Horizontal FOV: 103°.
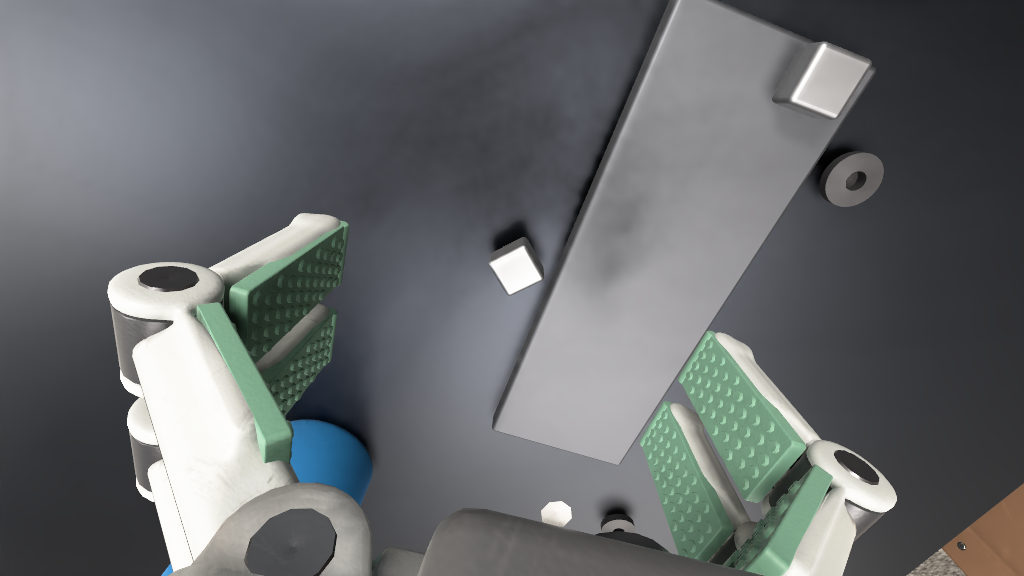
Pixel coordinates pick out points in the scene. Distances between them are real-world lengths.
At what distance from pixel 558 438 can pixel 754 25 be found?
20.8cm

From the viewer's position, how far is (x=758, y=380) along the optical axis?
10.8cm

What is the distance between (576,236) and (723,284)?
7.2 centimetres

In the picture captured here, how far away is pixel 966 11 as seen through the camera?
5.95 inches

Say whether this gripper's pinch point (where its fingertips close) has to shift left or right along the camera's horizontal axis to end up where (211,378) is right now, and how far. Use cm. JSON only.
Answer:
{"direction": "left", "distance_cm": 4.3}

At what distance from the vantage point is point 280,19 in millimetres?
161

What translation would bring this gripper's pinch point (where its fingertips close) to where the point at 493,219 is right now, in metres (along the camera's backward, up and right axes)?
(-0.058, 0.050, -0.009)

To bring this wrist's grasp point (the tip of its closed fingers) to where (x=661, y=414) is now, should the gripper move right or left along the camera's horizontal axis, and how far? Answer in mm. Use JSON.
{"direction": "right", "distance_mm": 51}

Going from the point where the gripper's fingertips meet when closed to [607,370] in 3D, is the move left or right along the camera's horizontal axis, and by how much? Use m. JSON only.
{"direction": "right", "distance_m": 0.049}

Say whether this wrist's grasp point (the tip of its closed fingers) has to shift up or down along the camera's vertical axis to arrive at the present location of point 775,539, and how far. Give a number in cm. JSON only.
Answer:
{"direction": "down", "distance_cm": 2.1}

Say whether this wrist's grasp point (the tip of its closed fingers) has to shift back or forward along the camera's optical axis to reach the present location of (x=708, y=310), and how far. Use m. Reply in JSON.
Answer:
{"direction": "forward", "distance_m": 0.061}

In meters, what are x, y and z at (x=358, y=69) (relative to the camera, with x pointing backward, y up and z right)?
(-0.167, 0.089, -0.062)

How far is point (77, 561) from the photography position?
0.329 meters

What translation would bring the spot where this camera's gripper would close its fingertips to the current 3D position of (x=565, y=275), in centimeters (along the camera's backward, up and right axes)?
(-5.6, 2.4, 2.5)

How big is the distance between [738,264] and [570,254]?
0.075m

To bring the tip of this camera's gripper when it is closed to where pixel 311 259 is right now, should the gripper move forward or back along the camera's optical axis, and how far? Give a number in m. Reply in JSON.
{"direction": "back", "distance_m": 0.034}

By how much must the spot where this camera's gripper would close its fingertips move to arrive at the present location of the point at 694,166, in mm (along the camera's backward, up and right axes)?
(-32, 68, 74)

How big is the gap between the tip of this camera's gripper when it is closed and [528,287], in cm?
7.5

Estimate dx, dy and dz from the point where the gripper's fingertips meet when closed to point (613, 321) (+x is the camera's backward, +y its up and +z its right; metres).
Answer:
(-0.065, 0.002, 0.049)

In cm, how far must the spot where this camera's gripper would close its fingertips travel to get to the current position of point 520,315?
8.0
